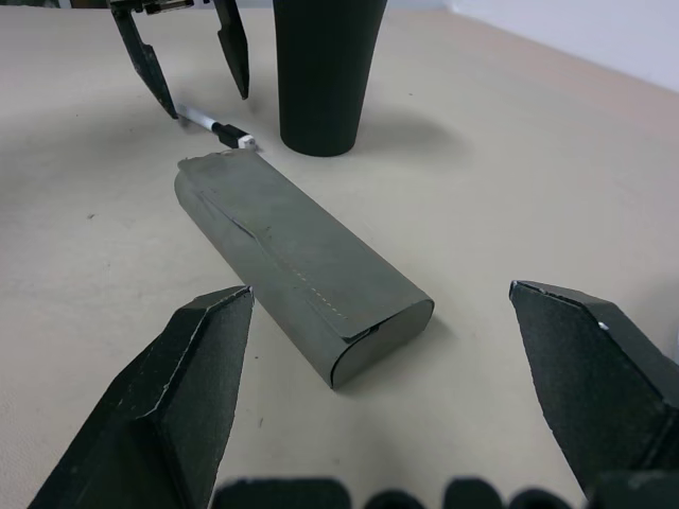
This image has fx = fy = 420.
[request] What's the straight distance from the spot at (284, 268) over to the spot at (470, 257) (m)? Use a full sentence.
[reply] Taking depth into account, the spot at (284, 268) and the spot at (470, 257) are 0.111 m apart.
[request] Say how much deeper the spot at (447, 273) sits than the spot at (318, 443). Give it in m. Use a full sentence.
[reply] With the spot at (318, 443) set to zero depth, the spot at (447, 273) sits at 0.074 m.
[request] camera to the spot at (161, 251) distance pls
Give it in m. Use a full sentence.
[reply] In camera coordinates, the spot at (161, 251) has a depth of 0.208 m.
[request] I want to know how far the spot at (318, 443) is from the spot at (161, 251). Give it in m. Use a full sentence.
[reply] The estimated distance from the spot at (161, 251) to the spot at (318, 443) is 0.123 m.
